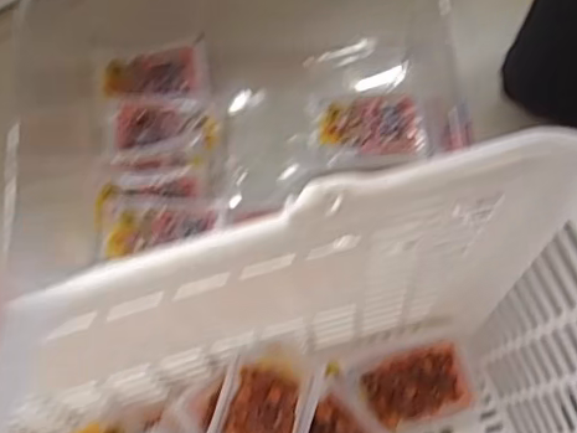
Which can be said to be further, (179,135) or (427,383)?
(179,135)

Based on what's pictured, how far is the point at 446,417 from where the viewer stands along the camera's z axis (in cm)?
47.7

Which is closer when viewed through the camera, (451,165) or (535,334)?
(451,165)

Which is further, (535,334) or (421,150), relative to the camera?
(421,150)

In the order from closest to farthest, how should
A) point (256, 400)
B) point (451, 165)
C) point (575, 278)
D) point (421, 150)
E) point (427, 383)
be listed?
point (451, 165)
point (575, 278)
point (256, 400)
point (427, 383)
point (421, 150)

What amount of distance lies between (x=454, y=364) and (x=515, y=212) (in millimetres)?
153

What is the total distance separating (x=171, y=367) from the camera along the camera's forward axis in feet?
1.43

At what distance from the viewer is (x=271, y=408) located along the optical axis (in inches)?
16.97

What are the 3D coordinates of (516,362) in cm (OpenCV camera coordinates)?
(14.5, 9.3, 43.3)

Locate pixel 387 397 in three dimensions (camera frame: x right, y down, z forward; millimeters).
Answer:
(68, 125, 472)

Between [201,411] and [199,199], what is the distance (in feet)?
0.53

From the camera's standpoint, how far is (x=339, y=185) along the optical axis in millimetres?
309

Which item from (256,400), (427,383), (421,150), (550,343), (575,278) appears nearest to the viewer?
(575,278)

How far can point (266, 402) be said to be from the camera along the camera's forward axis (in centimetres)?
43.1

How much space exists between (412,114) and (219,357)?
251mm

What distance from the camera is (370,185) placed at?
31.0cm

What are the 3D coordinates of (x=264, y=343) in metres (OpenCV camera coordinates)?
(-0.015, 0.081, 0.440)

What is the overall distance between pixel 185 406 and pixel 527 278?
0.22m

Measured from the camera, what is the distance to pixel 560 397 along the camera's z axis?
395 millimetres

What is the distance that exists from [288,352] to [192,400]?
6.7 cm

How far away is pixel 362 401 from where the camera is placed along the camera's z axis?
1.555 ft

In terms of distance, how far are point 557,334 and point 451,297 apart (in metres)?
0.11

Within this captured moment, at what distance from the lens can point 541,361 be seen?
0.40m
